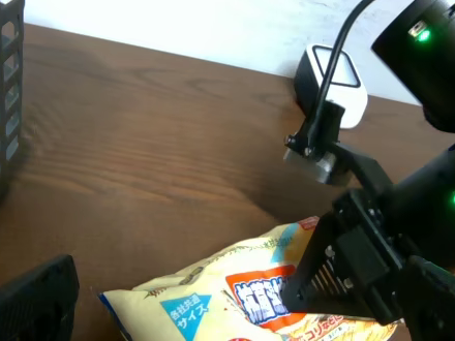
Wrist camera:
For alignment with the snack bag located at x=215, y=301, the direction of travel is left.
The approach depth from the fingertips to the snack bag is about 89 mm.
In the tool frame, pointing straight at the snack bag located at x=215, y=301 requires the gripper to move down.
